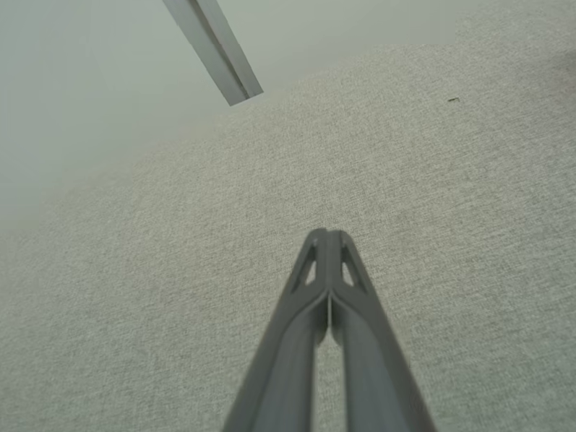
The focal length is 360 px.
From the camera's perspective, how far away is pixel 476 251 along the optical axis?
0.524 feet

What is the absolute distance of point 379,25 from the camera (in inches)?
24.99

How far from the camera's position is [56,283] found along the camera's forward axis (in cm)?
30.9

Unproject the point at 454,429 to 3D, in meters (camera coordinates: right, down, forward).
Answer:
(0.059, 0.077, 0.123)

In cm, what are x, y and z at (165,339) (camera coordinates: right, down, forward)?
(-6.9, 7.0, 20.8)

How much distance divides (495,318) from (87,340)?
0.24 meters

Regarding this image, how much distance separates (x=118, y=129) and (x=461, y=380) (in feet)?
2.62

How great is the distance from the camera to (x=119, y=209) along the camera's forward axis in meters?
0.35

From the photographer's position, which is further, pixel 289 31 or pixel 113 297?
pixel 289 31

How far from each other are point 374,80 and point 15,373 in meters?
0.35

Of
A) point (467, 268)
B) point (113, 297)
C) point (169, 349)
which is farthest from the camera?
point (113, 297)

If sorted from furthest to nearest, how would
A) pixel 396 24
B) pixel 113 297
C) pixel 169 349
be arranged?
pixel 396 24
pixel 113 297
pixel 169 349

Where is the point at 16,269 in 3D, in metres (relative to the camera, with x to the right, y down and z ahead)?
(-0.272, 0.054, 0.371)

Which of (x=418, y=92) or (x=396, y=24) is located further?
(x=396, y=24)

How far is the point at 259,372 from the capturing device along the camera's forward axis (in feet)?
0.20

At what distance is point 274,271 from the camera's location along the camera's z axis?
20.4 centimetres

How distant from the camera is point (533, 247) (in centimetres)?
14.9

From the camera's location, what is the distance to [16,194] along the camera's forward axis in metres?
0.87

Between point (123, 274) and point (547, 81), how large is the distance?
31.9cm

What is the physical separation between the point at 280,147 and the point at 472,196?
160 mm

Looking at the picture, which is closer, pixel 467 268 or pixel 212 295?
pixel 467 268

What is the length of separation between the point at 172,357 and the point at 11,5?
0.72 metres

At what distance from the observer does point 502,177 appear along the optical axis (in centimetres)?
17.9
